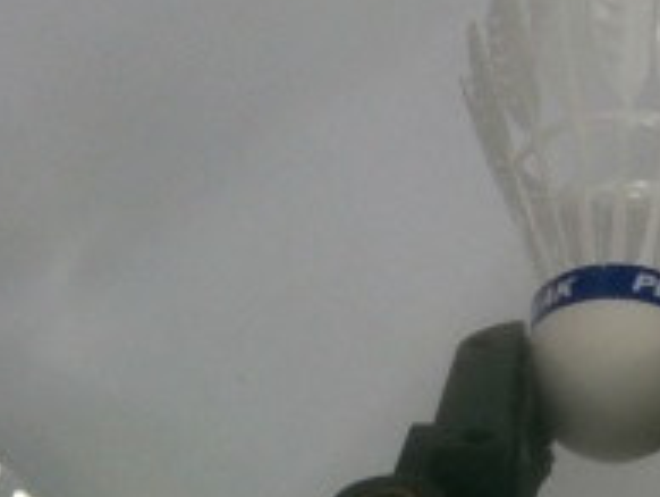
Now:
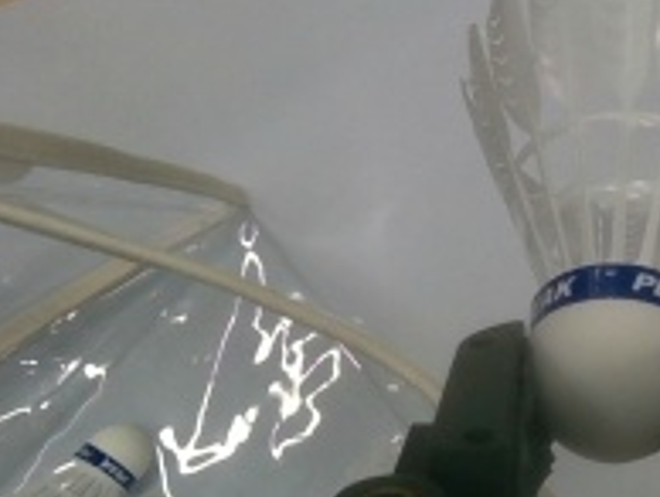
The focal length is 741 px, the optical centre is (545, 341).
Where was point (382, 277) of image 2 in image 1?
[82, 349]
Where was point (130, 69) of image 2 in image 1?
out of view
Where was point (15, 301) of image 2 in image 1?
out of view
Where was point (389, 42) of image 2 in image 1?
out of view
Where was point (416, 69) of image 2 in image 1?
[109, 28]
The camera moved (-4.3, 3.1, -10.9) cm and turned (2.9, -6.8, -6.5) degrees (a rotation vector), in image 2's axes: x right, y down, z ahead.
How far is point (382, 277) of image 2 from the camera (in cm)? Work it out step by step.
Same point in image 1: (82, 349)
Lens distortion: small
With the camera's turn undone = (82, 349) rotated by (-2.9, 6.8, 6.5) degrees = (196, 340)
Shift in x = 196 − 382 = -186 px
Pixels from centre = 196 − 545 = -349 px
Depth = (focal length × move right − pixels from centre × move ahead) ÷ shift = (741 × (-4.3) − (-349) × (-10.9)) ÷ (-186) = (-3186.3 − 3804.1) ÷ (-186) = -6990.4 ÷ (-186) = 37.6 cm
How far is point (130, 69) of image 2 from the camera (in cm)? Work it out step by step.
Same point in image 1: out of view, so can't triangulate
Estimated depth ≈ 35.6 cm
